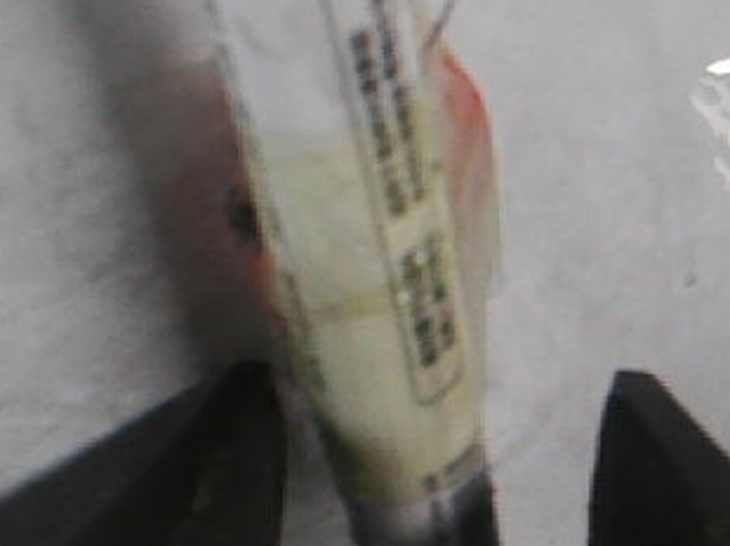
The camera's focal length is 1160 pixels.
Would you say the marker at (392,405) sits under 4 cm away from the camera?
=> no
Would you say the spot at (156,114) sits under 20 cm away from the camera?
=> yes
Would you say the spot at (709,175) sits under 11 cm away from the camera?
=> no
Would you say the spot at (67,15) sits under 10 cm away from the camera?
=> yes
Would you say the spot at (604,121) sits under 22 cm away from the camera?
=> yes
